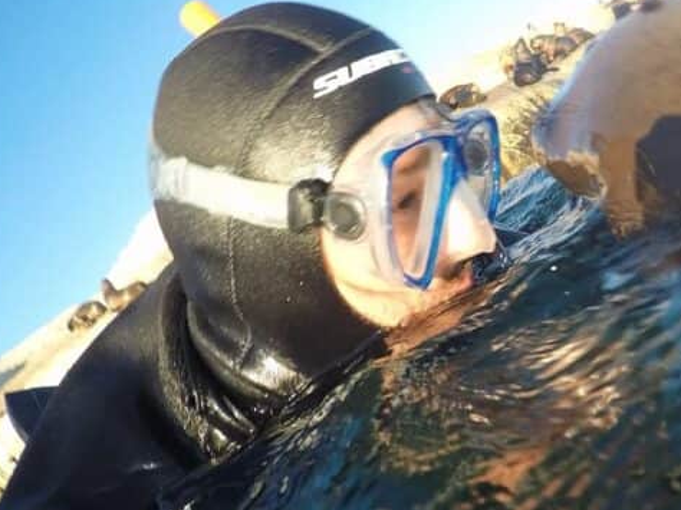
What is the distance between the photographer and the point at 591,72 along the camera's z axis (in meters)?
3.38

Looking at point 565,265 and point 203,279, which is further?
point 203,279

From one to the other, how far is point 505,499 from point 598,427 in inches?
10.1

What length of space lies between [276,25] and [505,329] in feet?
6.04

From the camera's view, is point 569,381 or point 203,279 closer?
point 569,381

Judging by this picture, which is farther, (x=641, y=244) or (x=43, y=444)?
(x=43, y=444)

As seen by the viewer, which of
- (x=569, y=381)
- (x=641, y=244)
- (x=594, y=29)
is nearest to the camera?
(x=569, y=381)

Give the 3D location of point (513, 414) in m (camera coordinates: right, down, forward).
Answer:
(0.43, 0.40, 1.96)

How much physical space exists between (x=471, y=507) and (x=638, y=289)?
970 mm

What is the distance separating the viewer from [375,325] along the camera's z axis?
359 centimetres

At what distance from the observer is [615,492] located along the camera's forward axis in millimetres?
1405

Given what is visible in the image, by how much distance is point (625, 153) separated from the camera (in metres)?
2.94

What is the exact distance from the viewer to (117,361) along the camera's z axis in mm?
3717

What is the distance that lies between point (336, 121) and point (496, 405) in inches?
64.1

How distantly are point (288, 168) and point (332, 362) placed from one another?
88 cm

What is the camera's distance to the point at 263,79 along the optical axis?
3478 mm

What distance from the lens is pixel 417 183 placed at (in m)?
3.42

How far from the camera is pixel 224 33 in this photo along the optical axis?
3809 millimetres

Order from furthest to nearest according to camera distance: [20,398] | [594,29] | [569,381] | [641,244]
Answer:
1. [594,29]
2. [20,398]
3. [641,244]
4. [569,381]

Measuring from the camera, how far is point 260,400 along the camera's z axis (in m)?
3.60

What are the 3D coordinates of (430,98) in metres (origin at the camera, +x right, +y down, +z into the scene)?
(0.41, -0.70, 3.68)

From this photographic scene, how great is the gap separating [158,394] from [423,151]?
5.05 feet

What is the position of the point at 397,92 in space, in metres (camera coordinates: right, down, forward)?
(0.25, -0.69, 3.49)
